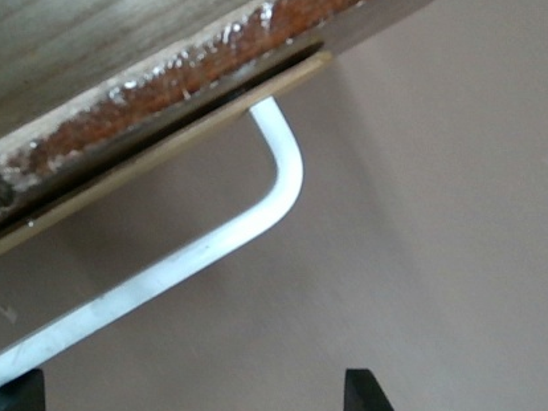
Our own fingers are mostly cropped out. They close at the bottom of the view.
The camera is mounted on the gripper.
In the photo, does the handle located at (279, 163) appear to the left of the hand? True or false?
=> false
